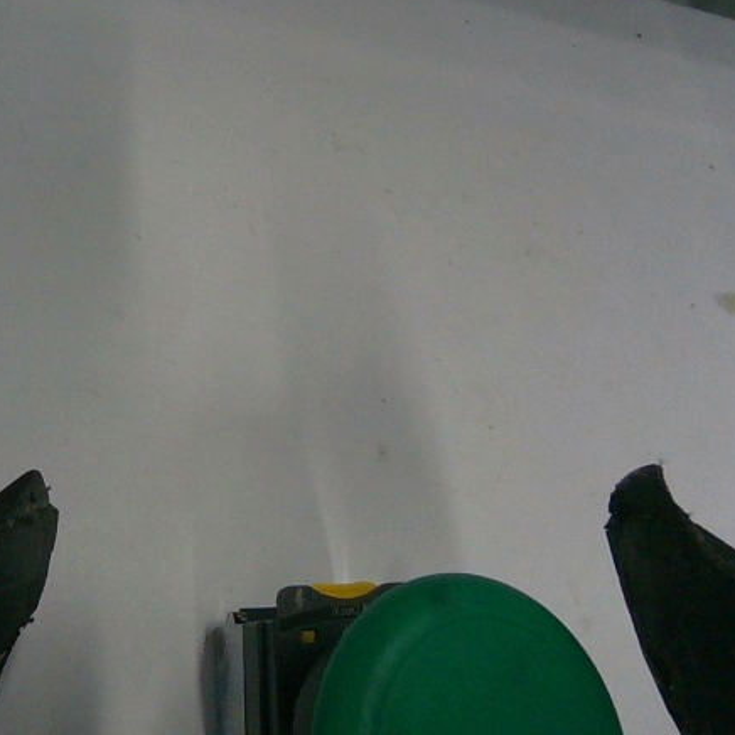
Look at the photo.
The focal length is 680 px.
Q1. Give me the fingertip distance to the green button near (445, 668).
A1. 3.5 cm

